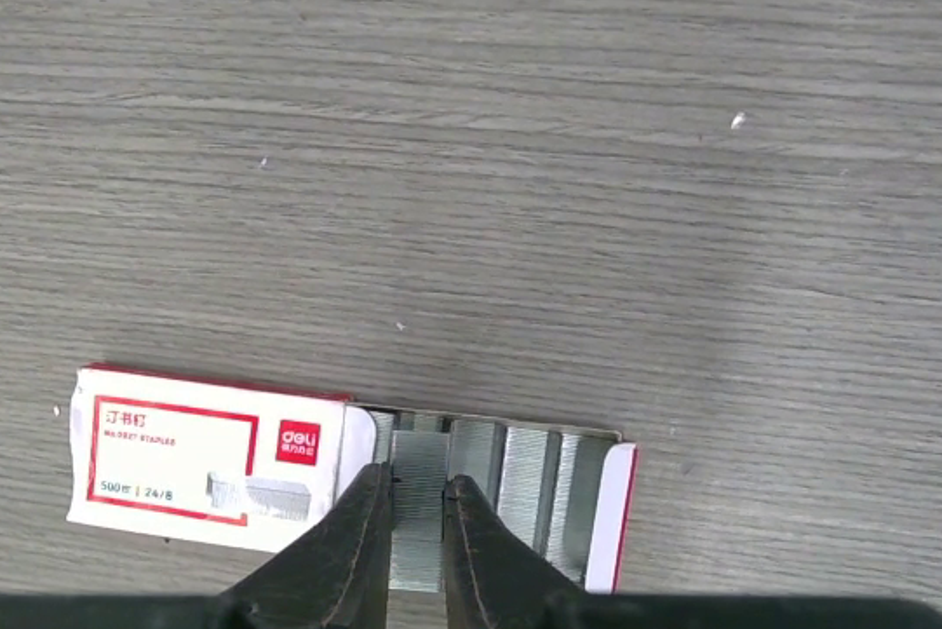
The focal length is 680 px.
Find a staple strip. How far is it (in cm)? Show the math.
Pixel: (418, 513)
Endpoints: (411, 592), (420, 432)
Apparent span = √((420 − 411)² + (592 − 432)²) = 160 px
Physical span ≈ 4.0 cm
Distance = focal length × physical span / apparent span = 680 × 4.0 / 160 = 17.0 cm
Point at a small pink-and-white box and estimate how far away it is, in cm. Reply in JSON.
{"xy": [209, 455], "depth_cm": 16.4}
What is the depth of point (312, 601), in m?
0.079
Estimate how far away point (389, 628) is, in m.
0.173
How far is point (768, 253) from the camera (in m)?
0.157
